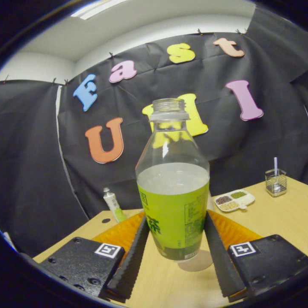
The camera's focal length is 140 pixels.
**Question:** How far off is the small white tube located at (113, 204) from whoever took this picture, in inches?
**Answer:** 23.9in

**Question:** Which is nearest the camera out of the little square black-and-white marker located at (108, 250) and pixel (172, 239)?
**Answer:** the little square black-and-white marker located at (108, 250)

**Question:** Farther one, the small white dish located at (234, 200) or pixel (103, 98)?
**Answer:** pixel (103, 98)

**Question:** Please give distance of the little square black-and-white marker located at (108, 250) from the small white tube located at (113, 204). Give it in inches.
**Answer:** 23.9in

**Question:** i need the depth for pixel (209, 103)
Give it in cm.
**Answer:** 68.7cm

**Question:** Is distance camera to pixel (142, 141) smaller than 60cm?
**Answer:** no

